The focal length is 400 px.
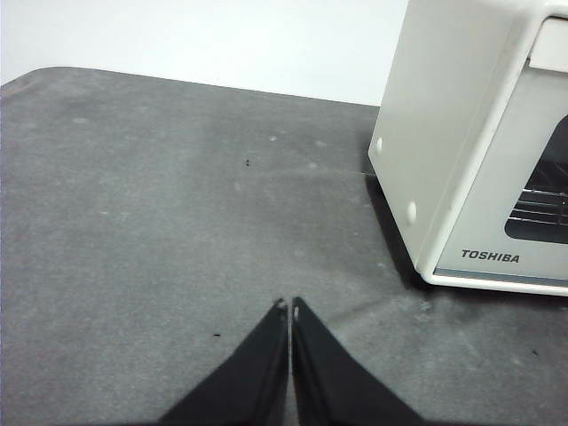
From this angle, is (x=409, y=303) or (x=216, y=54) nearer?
(x=409, y=303)

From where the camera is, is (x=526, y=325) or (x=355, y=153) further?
(x=355, y=153)

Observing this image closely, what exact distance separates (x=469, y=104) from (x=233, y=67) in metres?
0.51

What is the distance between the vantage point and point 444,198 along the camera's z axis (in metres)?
0.26

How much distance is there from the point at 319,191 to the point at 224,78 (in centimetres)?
35.1

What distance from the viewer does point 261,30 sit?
63.4cm

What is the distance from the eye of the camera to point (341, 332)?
269mm

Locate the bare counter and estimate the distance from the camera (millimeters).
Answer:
[178,223], 346 millimeters

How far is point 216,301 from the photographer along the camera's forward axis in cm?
27.7

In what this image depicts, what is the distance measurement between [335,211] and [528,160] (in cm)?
18.9

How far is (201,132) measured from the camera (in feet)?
1.68

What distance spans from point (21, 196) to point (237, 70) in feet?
1.36

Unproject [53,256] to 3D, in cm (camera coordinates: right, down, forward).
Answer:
(-17.1, 3.1, 29.3)

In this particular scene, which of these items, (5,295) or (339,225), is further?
(339,225)

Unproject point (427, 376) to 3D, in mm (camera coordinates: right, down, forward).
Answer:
(84, 101, 250)

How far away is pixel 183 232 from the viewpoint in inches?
13.23

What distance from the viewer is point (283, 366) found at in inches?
3.84

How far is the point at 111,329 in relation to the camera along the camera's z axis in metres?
0.25
